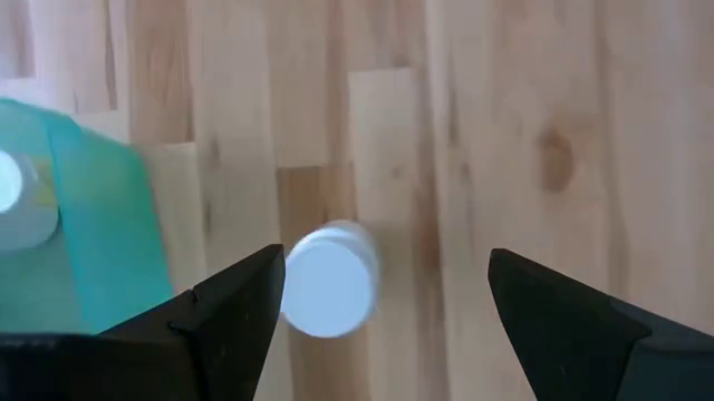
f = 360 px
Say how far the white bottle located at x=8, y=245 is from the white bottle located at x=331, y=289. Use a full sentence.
Between the white bottle located at x=8, y=245 and the white bottle located at x=331, y=289, the distance is 18.2 cm.
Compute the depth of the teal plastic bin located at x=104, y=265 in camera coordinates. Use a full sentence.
Looking through the camera, the teal plastic bin located at x=104, y=265 is about 15.8 cm away.
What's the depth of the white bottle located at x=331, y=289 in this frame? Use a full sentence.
From the viewpoint of this photo, the white bottle located at x=331, y=289 is 13.3 cm away.
